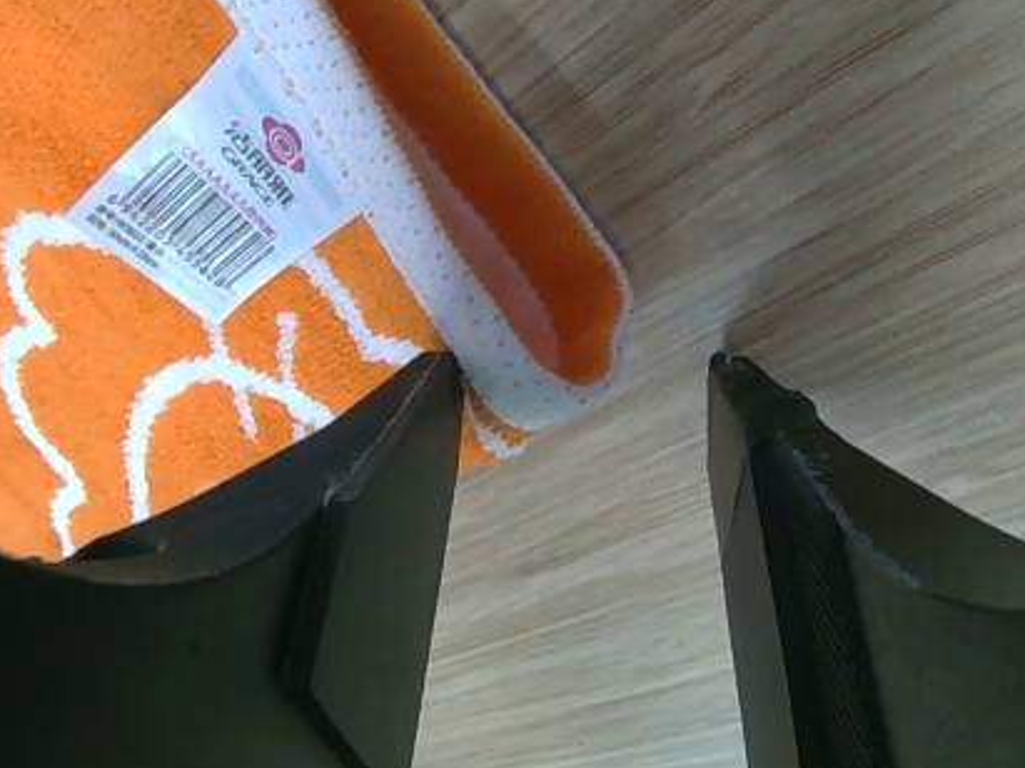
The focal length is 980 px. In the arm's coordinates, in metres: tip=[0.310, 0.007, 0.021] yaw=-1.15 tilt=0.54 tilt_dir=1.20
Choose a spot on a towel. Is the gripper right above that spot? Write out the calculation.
Towel: pixel (158, 173)
Going straight down, the gripper lands at: (592, 365)
Gap right in the image ~ -0.078 m
Gap up in the image ~ 0.021 m
Image right, in the arm's axes = (cos(yaw), sin(yaw)) = (cos(-1.15), sin(-1.15)) = (0.408, -0.913)
Image up, in the arm's axes = (-sin(yaw), cos(yaw)) = (0.913, 0.408)
Move = gap right * image right + gap up * image up = -0.078 * (0.408, -0.913) + 0.021 * (0.913, 0.408) = (-0.013, 0.080) m
Goal = tip + move = (0.310, 0.007) + (-0.013, 0.080) = (0.297, 0.087) m
Distance to move = sqrt((-0.013)**2 + 0.080**2) = 0.081 m
Lined up (within 0.02 m)? 0.081 >= 0.02, so no
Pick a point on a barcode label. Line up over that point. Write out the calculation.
Barcode label: pixel (220, 198)
Going straight down, the gripper lands at: (592, 365)
Gap right in the image ~ -0.067 m
Gap up in the image ~ 0.018 m
Image right, in the arm's axes = (cos(yaw), sin(yaw)) = (cos(-1.15), sin(-1.15)) = (0.408, -0.913)
Image up, in the arm's axes = (-sin(yaw), cos(yaw)) = (0.913, 0.408)
Move = gap right * image right + gap up * image up = -0.067 * (0.408, -0.913) + 0.018 * (0.913, 0.408) = (-0.011, 0.069) m
Goal = tip + move = (0.310, 0.007) + (-0.011, 0.069) = (0.299, 0.076) m
Distance to move = sqrt((-0.011)**2 + 0.069**2) = 0.070 m
Lined up already (within 0.02 m)? 0.070 >= 0.02, so no
